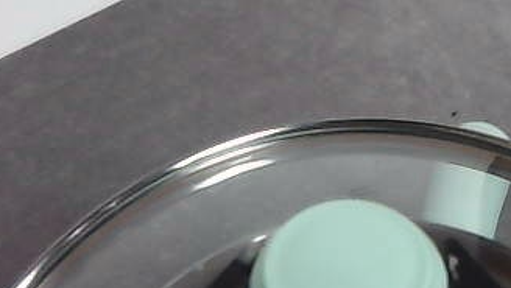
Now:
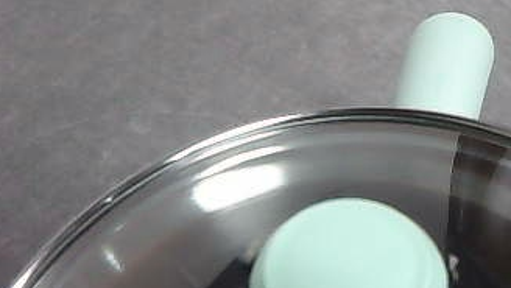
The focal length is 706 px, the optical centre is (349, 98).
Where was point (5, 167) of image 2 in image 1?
[57, 218]
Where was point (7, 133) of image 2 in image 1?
[60, 186]
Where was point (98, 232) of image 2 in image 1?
moved
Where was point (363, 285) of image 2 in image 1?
moved
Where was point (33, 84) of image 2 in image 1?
[87, 143]
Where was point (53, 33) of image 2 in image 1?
[108, 96]
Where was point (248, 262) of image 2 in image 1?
on the gripper
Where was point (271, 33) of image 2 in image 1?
[307, 114]
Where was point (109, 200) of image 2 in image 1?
moved
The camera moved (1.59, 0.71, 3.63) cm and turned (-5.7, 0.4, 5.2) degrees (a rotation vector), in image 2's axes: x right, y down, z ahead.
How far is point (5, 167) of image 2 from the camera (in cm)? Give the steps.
Same point in image 1: (57, 218)
Lens distortion: small
Without the rotation = (57, 218) rotated by (5.7, -0.4, -5.2) degrees = (64, 173)
Disparity in x = 64 - 5 = 59 px
Pixels from centre = 64 - 349 = -285 px
Depth = (focal length · move right - pixels from centre · move ahead) / disparity = (706 · 1.59 - (-285) · 3.63) / 59 = (1122.54 - (-1034.55)) / 59 = 2157.09 / 59 = 36.6 cm
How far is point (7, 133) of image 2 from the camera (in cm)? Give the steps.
Same point in image 1: (60, 186)
Lens distortion: small
Without the rotation = (60, 186) rotated by (5.7, -0.4, -5.2) degrees = (63, 141)
Disparity in x = 63 - 7 = 56 px
Pixels from centre = 63 - 349 = -286 px
Depth = (focal length · move right - pixels from centre · move ahead) / disparity = (706 · 1.59 - (-286) · 3.63) / 56 = (1122.54 - (-1038.18)) / 56 = 2160.72 / 56 = 38.6 cm
